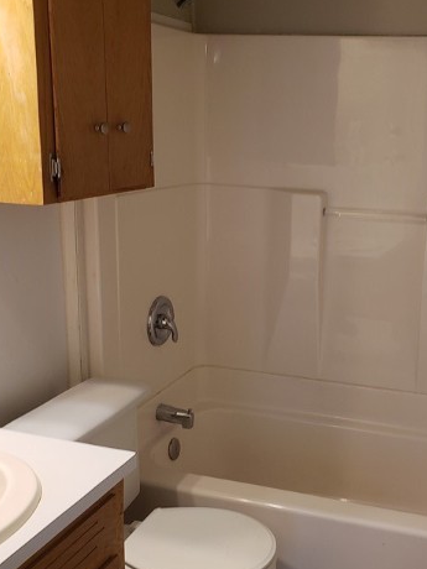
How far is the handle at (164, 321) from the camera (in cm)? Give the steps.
Edge pixels: (156, 297), (164, 344)
Physical span ~ 16.9 cm
Apparent span = sqrt((164 - 156)**2 + (344 - 297)**2) = 48 px
Focal length ~ 710 px
Distance = focal length * physical span / apparent span = 710 * 16.9 / 48 = 250.0 cm
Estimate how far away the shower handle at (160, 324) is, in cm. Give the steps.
Edge pixels: (156, 297), (164, 344)
Physical span ~ 16.8 cm
Apparent span = sqrt((164 - 156)**2 + (344 - 297)**2) = 48 px
Distance = focal length * physical span / apparent span = 710 * 16.8 / 48 = 248.5 cm
